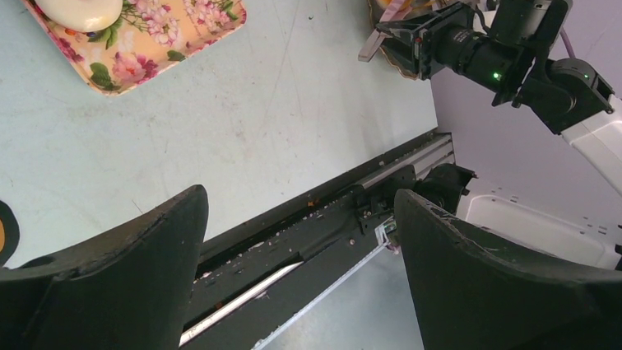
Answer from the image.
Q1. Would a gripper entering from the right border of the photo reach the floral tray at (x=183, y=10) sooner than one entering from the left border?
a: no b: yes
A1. a: no

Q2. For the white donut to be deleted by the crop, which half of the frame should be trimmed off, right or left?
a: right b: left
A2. b: left

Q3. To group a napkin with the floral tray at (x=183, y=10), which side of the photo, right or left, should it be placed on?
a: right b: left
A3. b: left

